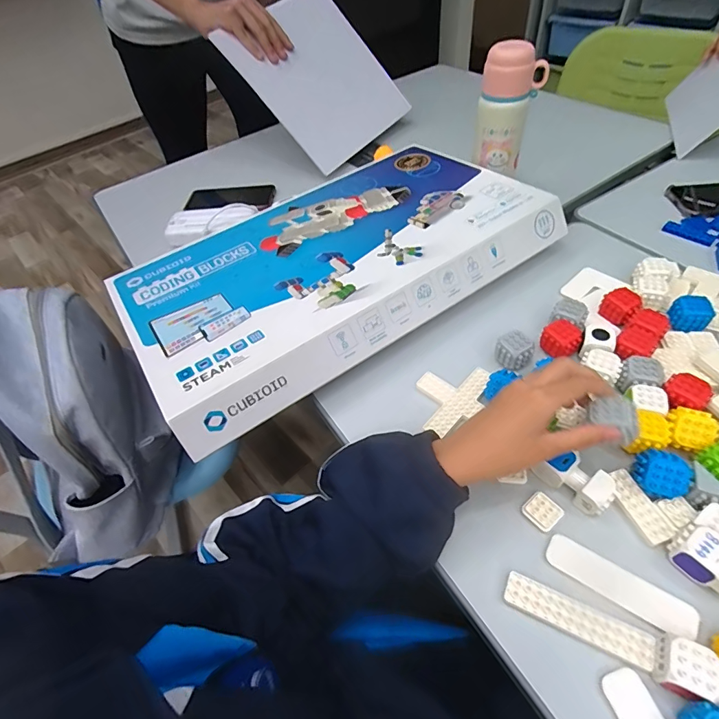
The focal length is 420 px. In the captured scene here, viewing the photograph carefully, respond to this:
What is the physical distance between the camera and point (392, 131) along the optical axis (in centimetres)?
89.0

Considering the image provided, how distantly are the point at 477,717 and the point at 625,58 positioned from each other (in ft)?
4.919

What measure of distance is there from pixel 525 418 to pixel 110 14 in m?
1.388

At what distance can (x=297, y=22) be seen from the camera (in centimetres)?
79.8

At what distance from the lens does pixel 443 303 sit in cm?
50.2

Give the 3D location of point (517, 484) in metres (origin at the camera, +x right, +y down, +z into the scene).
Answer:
(0.148, 0.117, 0.389)

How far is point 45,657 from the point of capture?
0.167 meters

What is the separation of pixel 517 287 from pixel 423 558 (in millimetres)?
374

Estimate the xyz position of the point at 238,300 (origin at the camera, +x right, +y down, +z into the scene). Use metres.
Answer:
(-0.145, -0.071, 0.499)

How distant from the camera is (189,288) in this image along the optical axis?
0.529m

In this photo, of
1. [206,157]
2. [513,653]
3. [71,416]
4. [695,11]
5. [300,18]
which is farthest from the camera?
[695,11]

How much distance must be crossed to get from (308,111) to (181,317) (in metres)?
0.683

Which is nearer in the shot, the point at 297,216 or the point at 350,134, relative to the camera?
the point at 297,216

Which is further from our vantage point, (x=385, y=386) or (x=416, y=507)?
(x=385, y=386)

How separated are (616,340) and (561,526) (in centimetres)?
21.3

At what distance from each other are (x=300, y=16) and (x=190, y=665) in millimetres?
1011

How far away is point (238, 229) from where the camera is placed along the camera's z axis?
61.5 cm

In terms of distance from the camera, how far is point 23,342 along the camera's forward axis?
1.629 ft

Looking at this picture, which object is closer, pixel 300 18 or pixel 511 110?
pixel 511 110

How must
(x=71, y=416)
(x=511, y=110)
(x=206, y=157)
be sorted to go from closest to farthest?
(x=71, y=416)
(x=511, y=110)
(x=206, y=157)

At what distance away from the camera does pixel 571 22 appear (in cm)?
189.2

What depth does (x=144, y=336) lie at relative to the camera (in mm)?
471

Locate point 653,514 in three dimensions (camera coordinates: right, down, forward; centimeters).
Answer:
(25.1, 13.3, 35.6)
